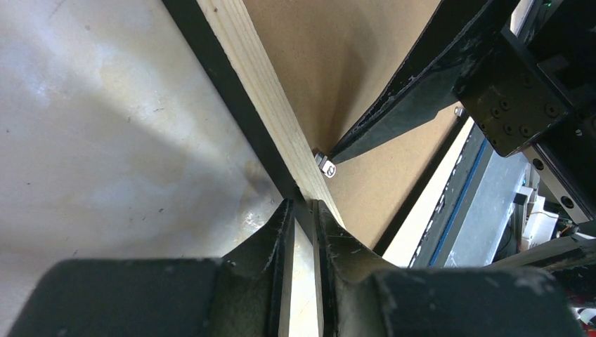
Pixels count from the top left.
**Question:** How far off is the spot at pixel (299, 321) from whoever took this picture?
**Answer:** ~20.4 cm

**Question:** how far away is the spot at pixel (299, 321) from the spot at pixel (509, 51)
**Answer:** ~19.3 cm

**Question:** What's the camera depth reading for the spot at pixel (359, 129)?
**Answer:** ~14.7 cm

